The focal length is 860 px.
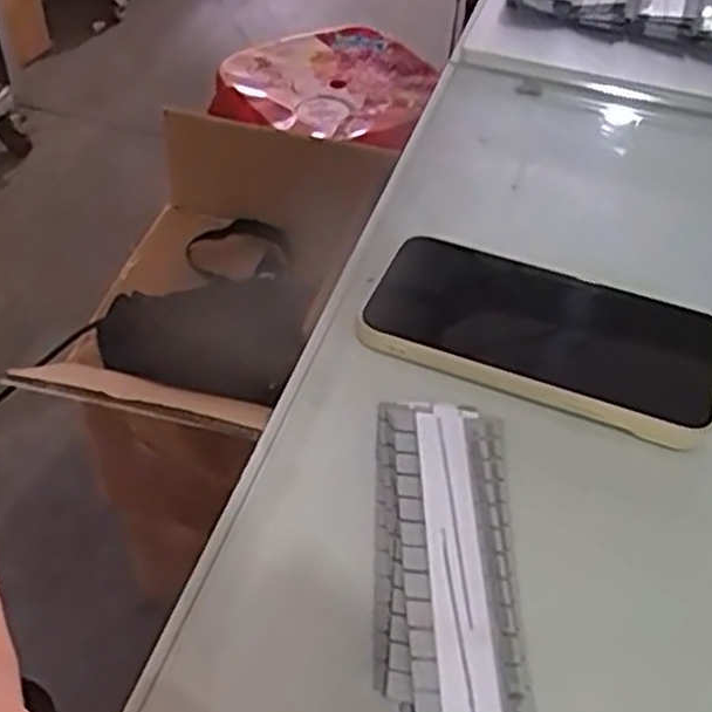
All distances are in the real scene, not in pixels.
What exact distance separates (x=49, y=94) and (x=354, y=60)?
110.2 centimetres

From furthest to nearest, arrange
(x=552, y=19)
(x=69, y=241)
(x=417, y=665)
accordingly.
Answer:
(x=69, y=241), (x=552, y=19), (x=417, y=665)

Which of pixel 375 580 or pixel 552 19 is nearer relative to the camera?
pixel 375 580

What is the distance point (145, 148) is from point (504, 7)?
5.131 feet

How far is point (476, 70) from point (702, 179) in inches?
6.49

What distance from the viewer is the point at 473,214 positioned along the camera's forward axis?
18.53 inches

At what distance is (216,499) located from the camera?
862mm

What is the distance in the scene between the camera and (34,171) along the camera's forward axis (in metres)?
1.904

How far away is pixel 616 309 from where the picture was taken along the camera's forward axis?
412 millimetres

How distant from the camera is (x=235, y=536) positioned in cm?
33.2

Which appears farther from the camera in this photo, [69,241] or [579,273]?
[69,241]

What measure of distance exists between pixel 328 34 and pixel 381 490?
1.082 m

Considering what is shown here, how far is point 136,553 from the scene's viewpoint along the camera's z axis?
1.075 m

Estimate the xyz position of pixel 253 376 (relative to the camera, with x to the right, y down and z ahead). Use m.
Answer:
(-0.096, 0.019, 0.801)

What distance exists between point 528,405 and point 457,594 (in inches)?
4.12

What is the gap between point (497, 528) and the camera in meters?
0.332

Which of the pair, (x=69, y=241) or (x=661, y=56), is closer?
(x=661, y=56)

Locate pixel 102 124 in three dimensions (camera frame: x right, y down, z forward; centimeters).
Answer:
(-60.7, -55.4, 203.9)

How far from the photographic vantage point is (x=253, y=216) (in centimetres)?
94.6

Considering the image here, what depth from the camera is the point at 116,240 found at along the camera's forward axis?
74.57 inches

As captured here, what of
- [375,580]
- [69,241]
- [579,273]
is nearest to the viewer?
[375,580]

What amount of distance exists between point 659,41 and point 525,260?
267 mm

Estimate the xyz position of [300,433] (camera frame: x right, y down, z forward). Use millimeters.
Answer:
(-24, 33, 366)
